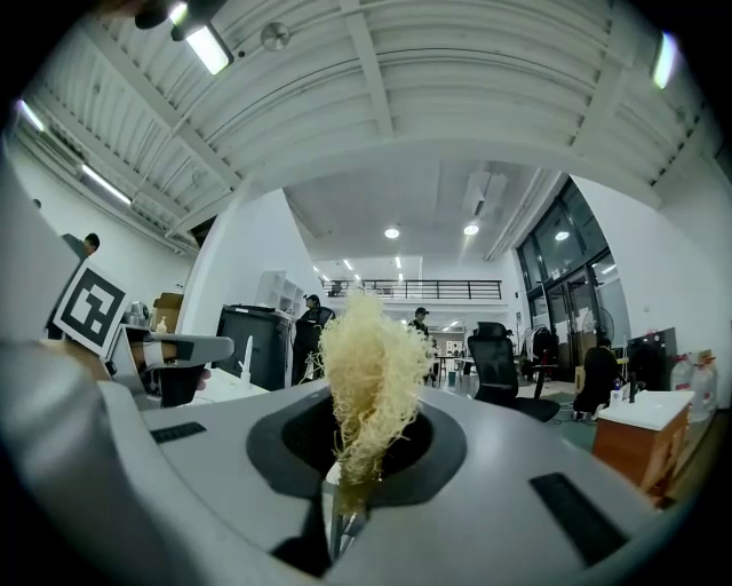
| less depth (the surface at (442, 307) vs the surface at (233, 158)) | surface at (233, 158) |
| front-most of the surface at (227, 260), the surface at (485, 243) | surface at (227, 260) |
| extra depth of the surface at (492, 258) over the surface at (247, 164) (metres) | 3.92 |
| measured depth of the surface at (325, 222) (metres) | 6.32 |
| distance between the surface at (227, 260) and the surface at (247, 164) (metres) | 1.19 |
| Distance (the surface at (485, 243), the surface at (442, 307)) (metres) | 2.95 |
